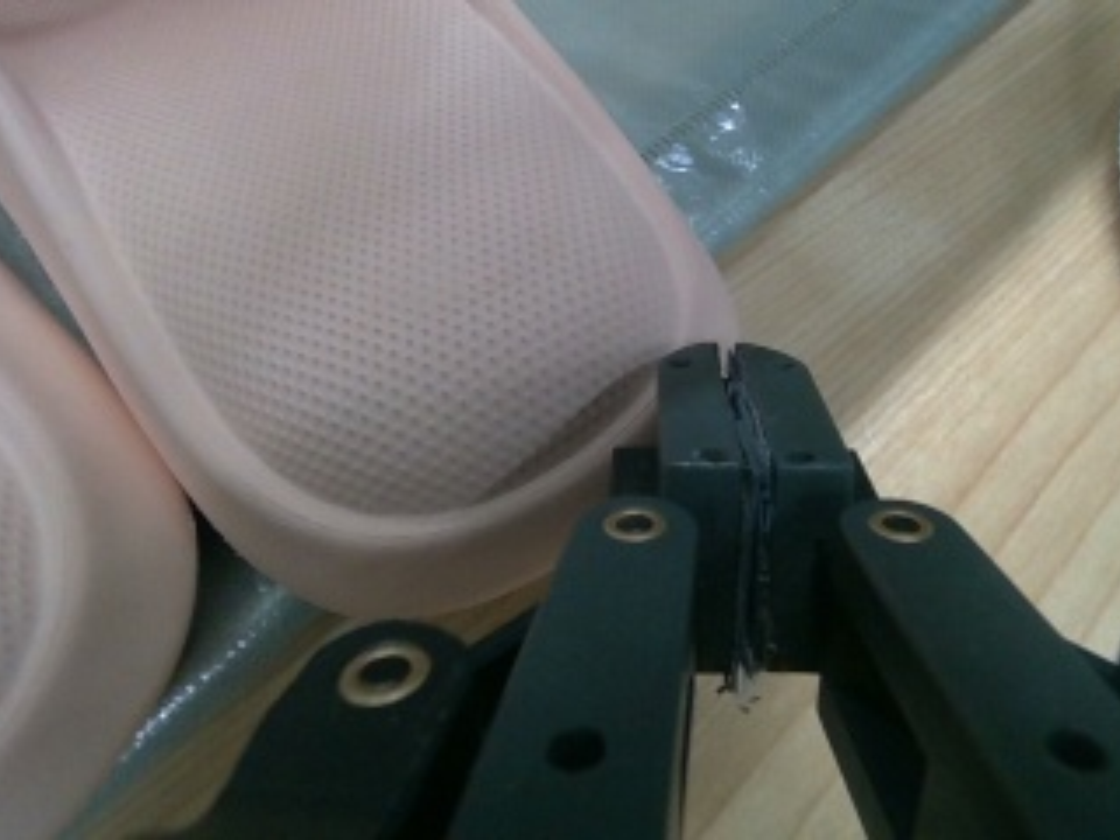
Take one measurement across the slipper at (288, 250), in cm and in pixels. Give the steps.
Physical span ≈ 8.8 cm
Edge pixels: (114, 377), (554, 60)
Span in pixels = √((554 − 114)² + (377 − 60)²) = 542 px
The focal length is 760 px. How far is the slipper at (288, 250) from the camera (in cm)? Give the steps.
Depth = focal length × physical span / span in pixels = 760 × 8.8 / 542 = 12.3 cm
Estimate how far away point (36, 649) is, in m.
0.093
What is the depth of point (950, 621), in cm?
6.0
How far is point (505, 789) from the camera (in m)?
0.047
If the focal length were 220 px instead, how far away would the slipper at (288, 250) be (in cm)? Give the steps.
Depth = focal length × physical span / span in pixels = 220 × 8.8 / 542 = 3.6 cm
